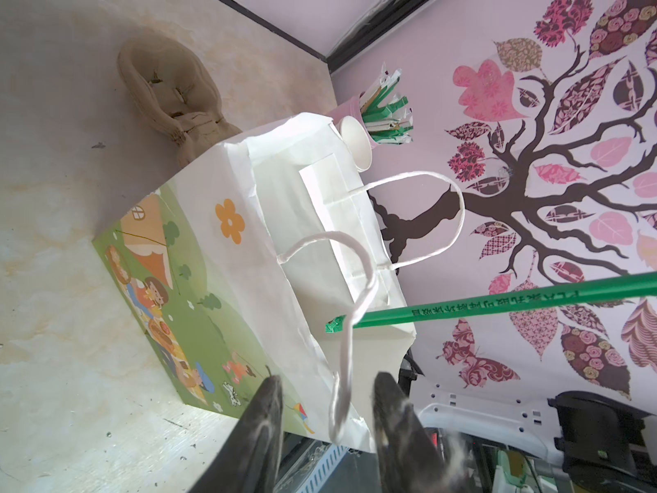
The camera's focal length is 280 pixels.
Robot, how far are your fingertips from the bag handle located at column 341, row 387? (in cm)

roughly 0.9 cm

